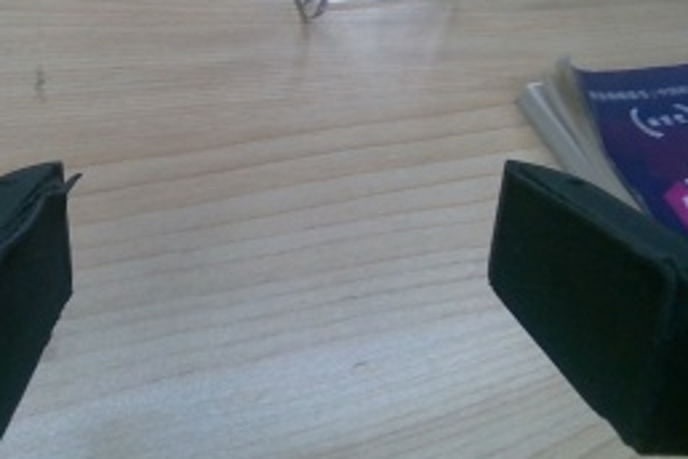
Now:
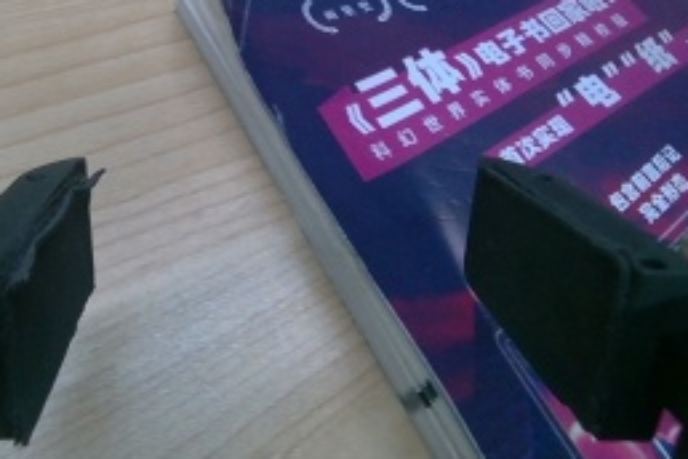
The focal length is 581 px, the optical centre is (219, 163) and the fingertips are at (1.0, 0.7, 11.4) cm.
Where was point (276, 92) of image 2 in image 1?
[629, 177]
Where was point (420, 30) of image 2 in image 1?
out of view
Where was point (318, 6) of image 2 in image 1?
[643, 113]
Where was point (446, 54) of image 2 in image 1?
out of view
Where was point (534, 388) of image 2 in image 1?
out of view
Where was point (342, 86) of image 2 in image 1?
[676, 181]
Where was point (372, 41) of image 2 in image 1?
out of view
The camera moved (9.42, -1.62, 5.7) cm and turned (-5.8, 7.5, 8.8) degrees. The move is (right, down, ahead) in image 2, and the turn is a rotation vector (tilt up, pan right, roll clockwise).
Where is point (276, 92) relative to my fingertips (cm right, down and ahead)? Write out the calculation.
Same point in image 1: (629, 177)
Lens distortion: small
With the camera's turn undone = (629, 177) rotated by (5.8, -7.5, -8.8) degrees = (520, 66)
Shift in x = 520 - 276 = 244 px
Pixels from centre = 520 - 219 = 301 px
Depth = (focal length * move right - pixels from centre * move ahead) / shift = (581 * 9.42 - 301 * 5.7) / 244 = (5473.02 - 1715.7) / 244 = 3757.32 / 244 = 15.4 cm
Right of the camera = (x - centre x) * depth / focal length = (276 - 219) * 15.4 / 581 = 1.5 cm
Down from the camera = (y - centre y) * depth / focal length = (92 - 163) * 15.4 / 581 = -1.9 cm
Offset = (right, down, depth) - fingertips = (1.5, -1.9, 15.4) - (1.0, 0.7, 11.4) = (0.5, -2.6, 4.0) cm
Is that point where the fingertips would close? no
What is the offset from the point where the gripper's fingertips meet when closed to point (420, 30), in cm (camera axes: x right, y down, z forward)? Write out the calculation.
Same point in image 1: out of view, so can't triangulate
Depth ≈ 17.5 cm
Right of the camera = (x - centre x) * depth / focal length = (420 - 219) * 17.5 / 581 = 6.1 cm
Down from the camera = (y - centre y) * depth / focal length = (30 - 163) * 17.5 / 581 = -4.0 cm
Offset = (right, down, depth) - fingertips = (6.1, -4.0, 17.5) - (1.0, 0.7, 11.4) = (5.1, -4.7, 6.1) cm
Is that point where the fingertips would close? no
